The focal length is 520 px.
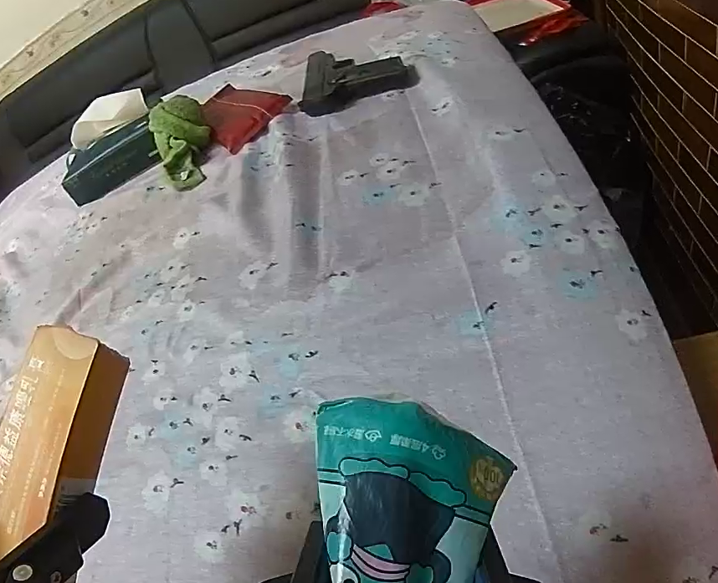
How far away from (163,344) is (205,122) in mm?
287

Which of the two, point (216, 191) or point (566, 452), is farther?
point (216, 191)

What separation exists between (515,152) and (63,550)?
13.87 inches

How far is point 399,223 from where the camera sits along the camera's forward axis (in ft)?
1.123

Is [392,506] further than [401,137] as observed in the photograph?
No

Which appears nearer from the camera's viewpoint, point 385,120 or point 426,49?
point 385,120

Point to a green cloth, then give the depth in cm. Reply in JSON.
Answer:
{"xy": [177, 134], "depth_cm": 50.9}

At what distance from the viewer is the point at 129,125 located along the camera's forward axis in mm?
557

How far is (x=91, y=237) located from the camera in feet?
1.675

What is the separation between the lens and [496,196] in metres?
0.326

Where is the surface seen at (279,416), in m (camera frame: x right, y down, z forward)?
(-0.043, 0.066, 0.270)

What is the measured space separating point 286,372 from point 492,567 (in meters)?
0.213

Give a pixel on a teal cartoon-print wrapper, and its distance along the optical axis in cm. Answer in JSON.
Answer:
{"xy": [395, 537], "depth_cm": 8.7}

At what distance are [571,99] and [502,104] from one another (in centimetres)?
65.2

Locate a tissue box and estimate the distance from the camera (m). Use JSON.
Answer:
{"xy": [102, 159], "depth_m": 0.548}

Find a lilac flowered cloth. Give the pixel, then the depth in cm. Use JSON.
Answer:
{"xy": [370, 261], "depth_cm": 32.6}

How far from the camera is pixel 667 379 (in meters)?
0.210

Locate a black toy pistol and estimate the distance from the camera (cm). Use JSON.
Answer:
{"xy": [354, 75], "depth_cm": 49.3}

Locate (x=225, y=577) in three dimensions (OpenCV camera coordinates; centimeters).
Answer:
(-6.8, 13.6, 21.7)

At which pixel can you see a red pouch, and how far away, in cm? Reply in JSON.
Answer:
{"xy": [245, 109], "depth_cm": 52.8}

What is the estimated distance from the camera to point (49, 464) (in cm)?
14.2

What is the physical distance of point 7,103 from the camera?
5.083ft

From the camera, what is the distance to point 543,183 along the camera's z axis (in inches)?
12.59
